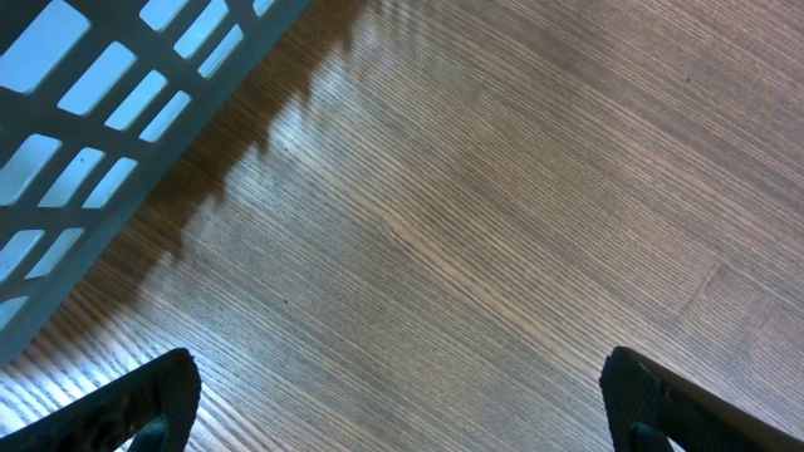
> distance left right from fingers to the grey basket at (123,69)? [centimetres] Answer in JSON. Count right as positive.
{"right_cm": -9.6}
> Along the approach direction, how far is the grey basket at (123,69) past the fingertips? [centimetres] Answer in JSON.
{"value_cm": 7.8}
